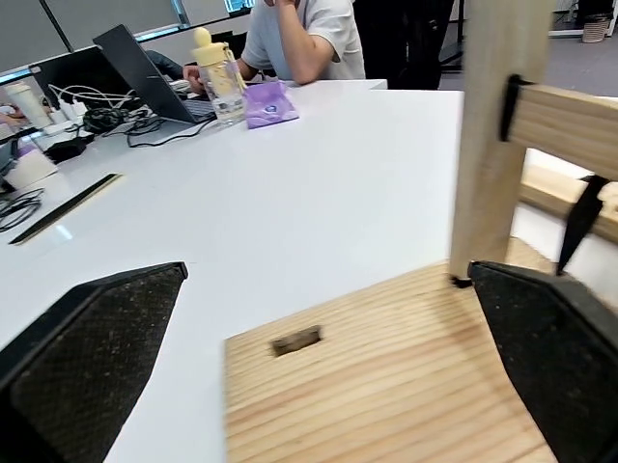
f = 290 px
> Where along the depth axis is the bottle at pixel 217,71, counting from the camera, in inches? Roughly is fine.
Depth: 26 inches.
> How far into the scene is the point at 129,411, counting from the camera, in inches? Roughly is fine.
I'd estimate 3 inches.
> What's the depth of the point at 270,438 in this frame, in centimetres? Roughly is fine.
Its depth is about 16 centimetres.
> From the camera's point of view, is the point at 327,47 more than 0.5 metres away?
Yes.
